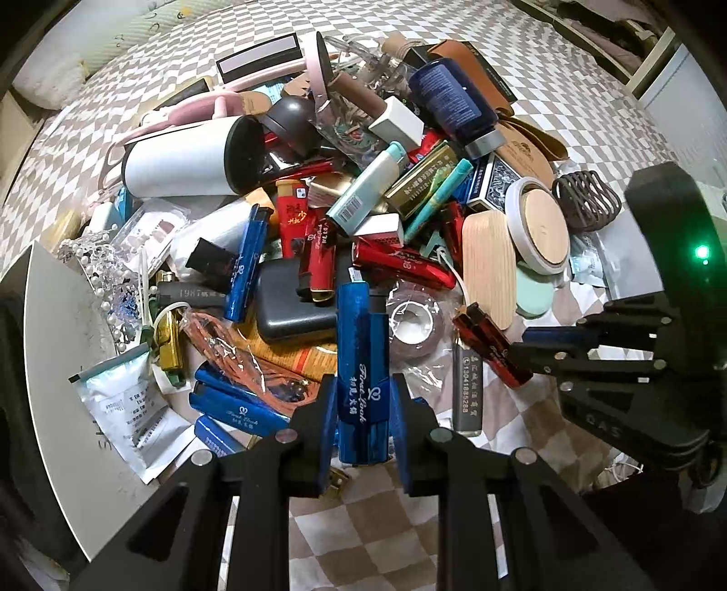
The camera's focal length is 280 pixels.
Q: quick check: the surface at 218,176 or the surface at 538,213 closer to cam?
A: the surface at 218,176
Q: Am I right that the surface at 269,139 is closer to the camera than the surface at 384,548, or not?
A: no
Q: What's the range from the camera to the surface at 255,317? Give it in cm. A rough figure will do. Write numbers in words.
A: seventeen centimetres
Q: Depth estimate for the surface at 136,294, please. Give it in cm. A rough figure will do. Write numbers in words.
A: fifteen centimetres
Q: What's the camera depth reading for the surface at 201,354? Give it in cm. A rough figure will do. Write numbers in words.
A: eighteen centimetres
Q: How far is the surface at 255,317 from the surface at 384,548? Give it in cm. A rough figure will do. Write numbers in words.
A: nineteen centimetres
